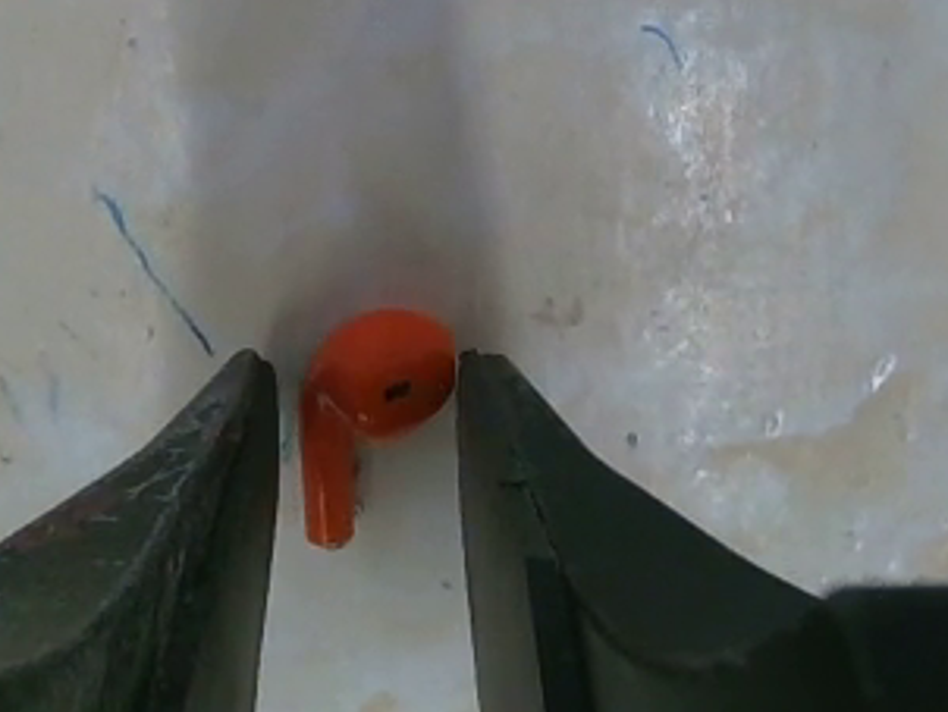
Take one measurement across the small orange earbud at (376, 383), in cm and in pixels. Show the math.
Actual size ≈ 2.7 cm
Opposite edges: (304, 487), (424, 314)
Apparent size = √((424 - 304)² + (487 - 314)²) = 211 px
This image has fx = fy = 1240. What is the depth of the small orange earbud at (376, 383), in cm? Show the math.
Depth = focal length × actual size / apparent size = 1240 × 2.7 / 211 = 15.9 cm
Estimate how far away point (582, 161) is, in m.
0.145
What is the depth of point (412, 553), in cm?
15.8
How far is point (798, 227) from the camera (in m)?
0.147
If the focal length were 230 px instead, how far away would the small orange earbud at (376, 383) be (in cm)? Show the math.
Depth = focal length × actual size / apparent size = 230 × 2.7 / 211 = 2.9 cm
